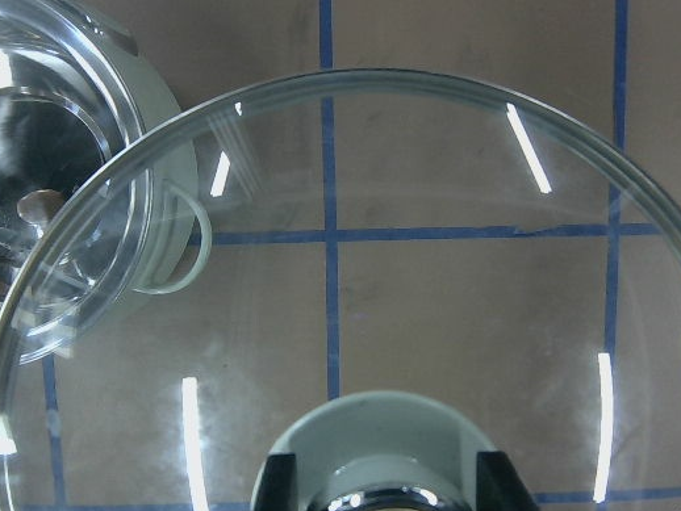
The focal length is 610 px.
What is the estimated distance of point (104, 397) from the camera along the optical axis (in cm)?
51.3

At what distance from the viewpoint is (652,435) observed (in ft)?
1.725

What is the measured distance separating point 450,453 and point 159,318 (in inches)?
15.69

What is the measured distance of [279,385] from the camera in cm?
51.9

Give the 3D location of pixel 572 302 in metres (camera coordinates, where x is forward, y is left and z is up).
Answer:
(0.513, -0.196, -0.040)

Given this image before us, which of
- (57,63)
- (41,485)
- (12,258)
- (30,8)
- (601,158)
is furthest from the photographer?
(41,485)

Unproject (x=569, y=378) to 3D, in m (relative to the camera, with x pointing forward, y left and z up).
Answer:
(0.520, -0.197, -0.106)

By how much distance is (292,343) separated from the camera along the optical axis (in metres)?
0.515

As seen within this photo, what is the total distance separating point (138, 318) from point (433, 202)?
0.263 meters

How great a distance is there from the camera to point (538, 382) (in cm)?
52.1

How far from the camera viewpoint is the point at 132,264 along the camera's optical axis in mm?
324

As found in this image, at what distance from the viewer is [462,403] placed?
52.2cm

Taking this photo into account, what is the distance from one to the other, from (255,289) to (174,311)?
0.070 metres

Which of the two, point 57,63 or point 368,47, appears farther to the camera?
point 368,47

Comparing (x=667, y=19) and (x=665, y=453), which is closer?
(x=667, y=19)

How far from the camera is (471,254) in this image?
0.507 meters

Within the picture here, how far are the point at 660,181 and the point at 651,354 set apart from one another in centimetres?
14.6

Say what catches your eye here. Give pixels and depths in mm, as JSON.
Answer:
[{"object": "pot", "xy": [21, 158], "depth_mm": 462}]
